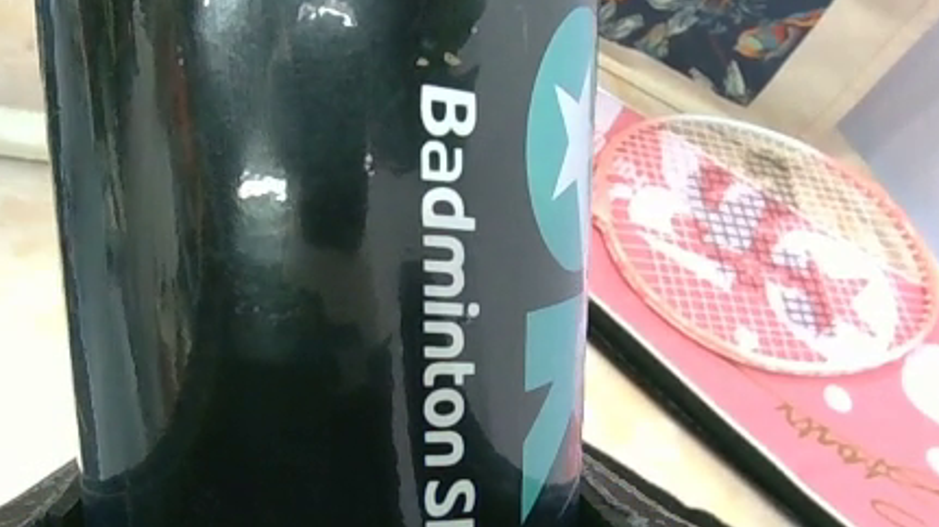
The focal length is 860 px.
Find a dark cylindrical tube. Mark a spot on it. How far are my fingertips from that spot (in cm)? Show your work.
Where the fingertips would meet: at (344, 463), depth ≈ 14.9 cm
Dark cylindrical tube: at (314, 25), depth ≈ 7.5 cm
Ahead = object depth − fingertip depth = 7.5 − 14.9 = -7.4 cm
Right of the fingertips ≈ -0.1 cm
Down from the fingertips ≈ -4.9 cm
Total distance = √(ahead² + right² + down²) = √((-7.4)² + (-0.1)² + (-4.9)²) = 8.9 cm
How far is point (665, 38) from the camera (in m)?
0.598
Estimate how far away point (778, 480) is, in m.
0.449
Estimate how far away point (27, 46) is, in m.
0.495
